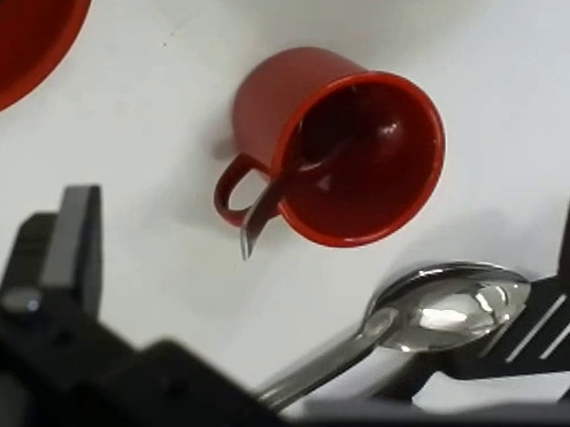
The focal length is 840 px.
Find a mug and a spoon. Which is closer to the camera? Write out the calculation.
Mug: pixel (382, 175), depth ≈ 45.4 cm
Spoon: pixel (448, 303), depth ≈ 51.7 cm
Depths: 45.4 < 51.7
Answer: mug
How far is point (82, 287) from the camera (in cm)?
12.7
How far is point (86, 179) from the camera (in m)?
0.468
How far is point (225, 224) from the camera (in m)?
0.496
